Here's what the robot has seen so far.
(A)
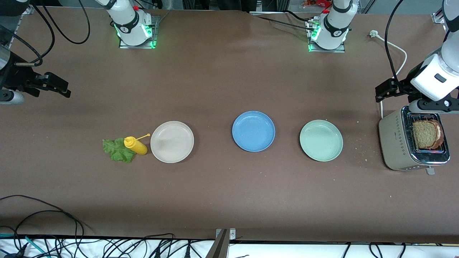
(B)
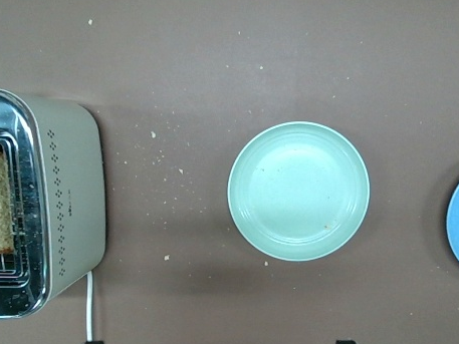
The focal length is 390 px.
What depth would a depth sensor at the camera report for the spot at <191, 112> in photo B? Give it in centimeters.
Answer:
56.7
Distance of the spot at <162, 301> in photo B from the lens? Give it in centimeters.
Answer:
59.4
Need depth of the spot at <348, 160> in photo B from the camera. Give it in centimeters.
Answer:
53.9
